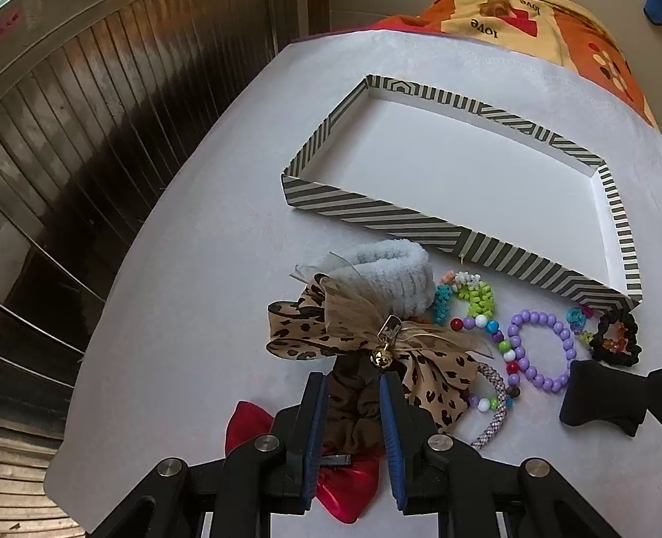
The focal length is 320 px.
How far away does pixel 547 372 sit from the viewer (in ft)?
0.65

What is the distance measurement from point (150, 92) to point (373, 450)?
483 mm

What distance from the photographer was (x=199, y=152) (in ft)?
1.08

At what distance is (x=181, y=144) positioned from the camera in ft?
1.47

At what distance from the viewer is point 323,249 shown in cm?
25.9

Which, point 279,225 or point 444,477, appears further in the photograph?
point 279,225

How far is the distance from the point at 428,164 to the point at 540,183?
138 millimetres

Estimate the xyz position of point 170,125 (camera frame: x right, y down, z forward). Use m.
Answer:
(-0.245, -0.222, 0.408)

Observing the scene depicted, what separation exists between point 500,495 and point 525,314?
0.20m

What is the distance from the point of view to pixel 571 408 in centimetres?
16.5

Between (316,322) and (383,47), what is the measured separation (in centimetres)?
45.2

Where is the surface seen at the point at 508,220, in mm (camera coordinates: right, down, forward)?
(170, -51, 273)

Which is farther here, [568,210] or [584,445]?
[568,210]

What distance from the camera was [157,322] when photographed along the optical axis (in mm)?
231

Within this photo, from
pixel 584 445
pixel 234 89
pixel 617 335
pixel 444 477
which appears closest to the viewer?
pixel 444 477

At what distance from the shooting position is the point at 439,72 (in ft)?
1.29

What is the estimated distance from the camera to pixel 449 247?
237mm

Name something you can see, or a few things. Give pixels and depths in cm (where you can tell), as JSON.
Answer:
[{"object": "red bow", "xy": [350, 487], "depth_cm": 15.9}, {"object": "shallow striped tray", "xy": [397, 219], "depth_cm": 23.6}, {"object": "pale blue scrunchie", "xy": [397, 278], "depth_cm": 18.6}, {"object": "dark slatted wall", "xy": [95, 159]}, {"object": "brown scrunchie", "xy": [355, 414], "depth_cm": 17.5}, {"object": "leopard bow", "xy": [334, 333], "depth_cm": 16.8}]
